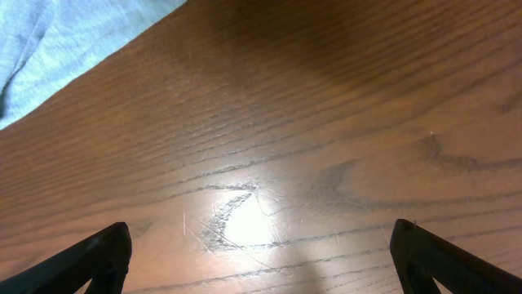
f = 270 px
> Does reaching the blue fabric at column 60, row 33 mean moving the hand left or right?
left
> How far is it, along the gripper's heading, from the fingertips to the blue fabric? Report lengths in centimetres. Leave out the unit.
12.1
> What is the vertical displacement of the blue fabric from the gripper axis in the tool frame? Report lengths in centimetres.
up 6.6
